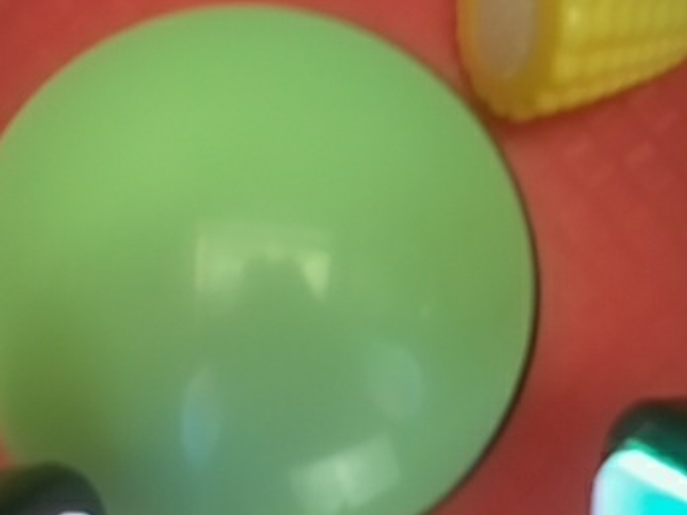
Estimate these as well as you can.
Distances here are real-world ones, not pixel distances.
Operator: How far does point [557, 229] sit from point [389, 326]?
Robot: Around 2.0 in.
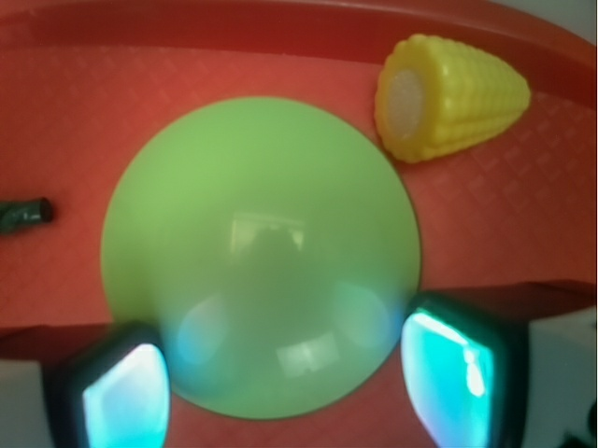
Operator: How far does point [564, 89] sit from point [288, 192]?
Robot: Around 4.3 in.
